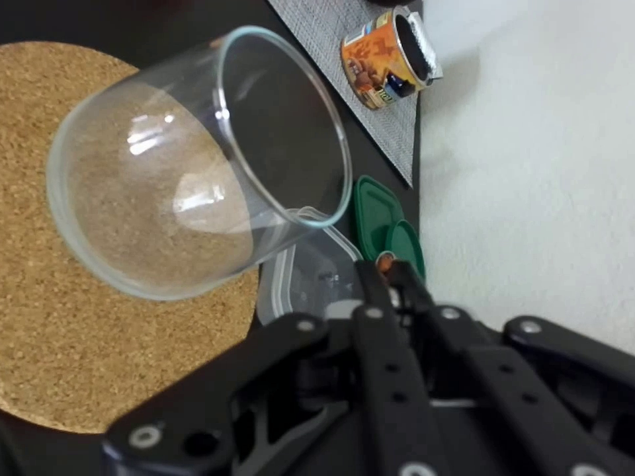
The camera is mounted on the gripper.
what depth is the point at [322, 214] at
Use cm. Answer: 17.5 cm
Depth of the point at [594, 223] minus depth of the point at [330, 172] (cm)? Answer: 25.7 cm
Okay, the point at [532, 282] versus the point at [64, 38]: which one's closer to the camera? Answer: the point at [64, 38]
